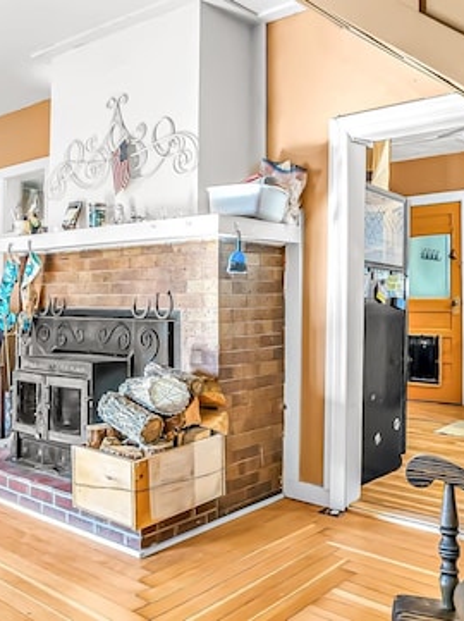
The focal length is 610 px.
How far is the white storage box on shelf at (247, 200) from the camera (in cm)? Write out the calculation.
Edges: (208, 194), (288, 205)
Actual span ≈ 39.1 cm
Span in the image = √((288 − 208)² + (205 − 194)²) = 81 px
Distance from the camera = focal length × actual span ÷ span in the image = 610 × 39.1 ÷ 81 = 294.5 cm
